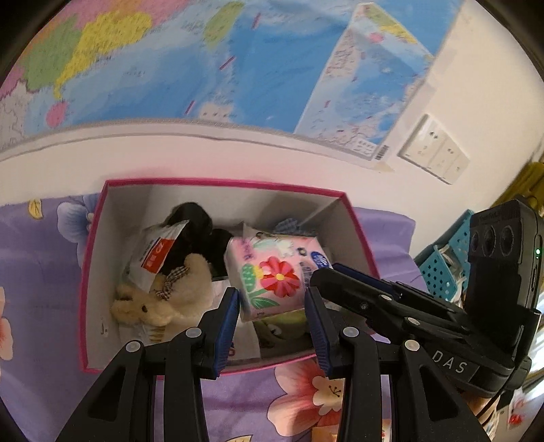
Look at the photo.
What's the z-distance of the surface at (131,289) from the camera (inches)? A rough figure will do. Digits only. 7
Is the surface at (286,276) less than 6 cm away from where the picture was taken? no
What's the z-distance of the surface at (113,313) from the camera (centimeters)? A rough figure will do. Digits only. 15
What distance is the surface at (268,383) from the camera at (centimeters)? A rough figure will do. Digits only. 20
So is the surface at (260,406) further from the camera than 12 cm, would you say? yes
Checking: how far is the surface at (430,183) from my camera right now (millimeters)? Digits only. 342
